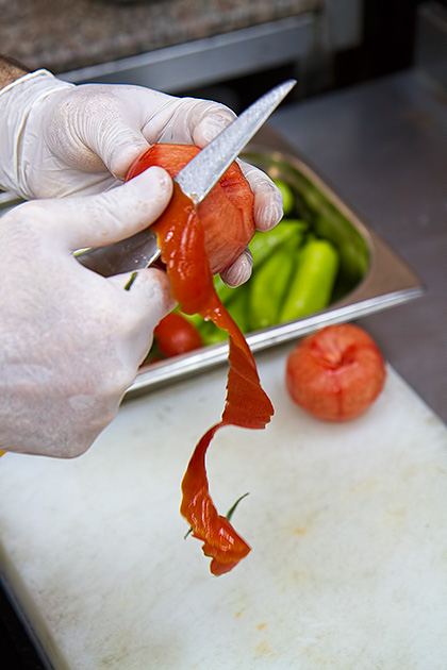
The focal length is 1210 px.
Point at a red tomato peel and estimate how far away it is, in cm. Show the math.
Location: (241, 374)
Endpoints: (167, 145), (231, 569)
Span in the image = √((231 − 167)² + (569 − 145)²) = 429 px
True span ≈ 26.3 cm
Depth = focal length × true span ÷ span in the image = 1210 × 26.3 ÷ 429 = 74.2 cm
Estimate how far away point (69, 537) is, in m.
0.896
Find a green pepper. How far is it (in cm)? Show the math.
Location: (270, 287)
Endpoints: (254, 330), (286, 245)
Span in the image = √((286 − 254)² + (330 − 245)²) = 91 px
True span ≈ 8.1 cm
Depth = focal length × true span ÷ span in the image = 1210 × 8.1 ÷ 91 = 107.7 cm
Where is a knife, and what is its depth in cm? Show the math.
Location: (189, 185)
Endpoints: (102, 274), (294, 81)
Span in the image = √((294 − 102)² + (274 − 81)²) = 272 px
True span ≈ 16.1 cm
Depth = focal length × true span ÷ span in the image = 1210 × 16.1 ÷ 272 = 71.6 cm
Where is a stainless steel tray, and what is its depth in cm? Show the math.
Location: (360, 258)
Endpoints: (126, 397), (366, 227)
Span in the image = √((366 − 126)² + (397 − 227)²) = 294 px
True span ≈ 24.7 cm
Depth = focal length × true span ÷ span in the image = 1210 × 24.7 ÷ 294 = 101.7 cm
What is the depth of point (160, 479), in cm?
93.4
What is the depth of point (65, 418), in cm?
71.9
